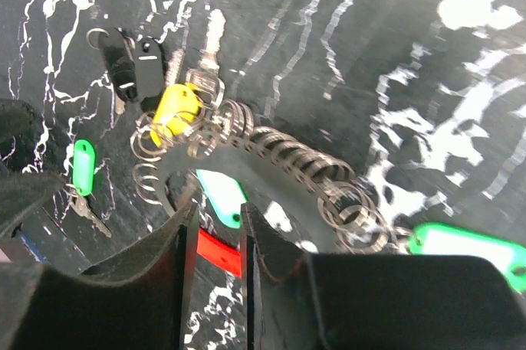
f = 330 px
If something is placed just left of the small green tag seen at (83, 150) in the picture, is it on the side of the small green tag seen at (83, 150) that faces the red plastic segment?
(1) no (2) yes
1
Turn this photo 90° to the right: does the small green tag seen at (83, 150) end up below or above the red plastic segment?
(1) above (2) below
1
